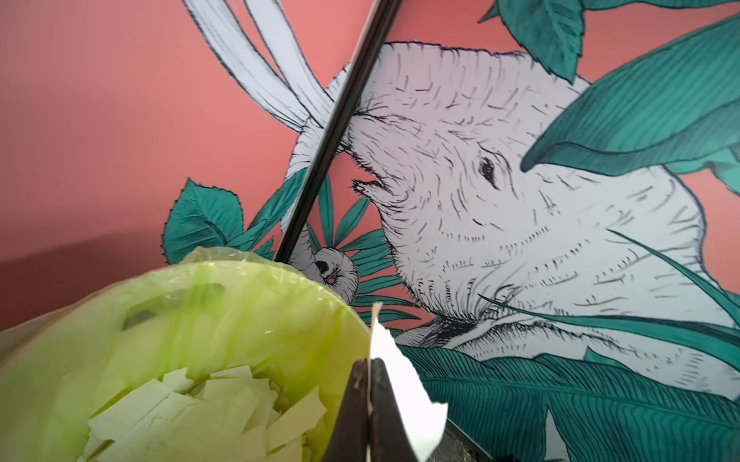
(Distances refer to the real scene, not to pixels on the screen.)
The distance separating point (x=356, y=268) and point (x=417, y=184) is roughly 258 mm.
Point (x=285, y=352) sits 326 mm from the camera.
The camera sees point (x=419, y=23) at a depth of 491 mm.
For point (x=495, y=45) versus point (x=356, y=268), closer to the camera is point (x=495, y=45).
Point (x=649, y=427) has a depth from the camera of 471 mm.
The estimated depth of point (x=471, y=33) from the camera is 457 mm.
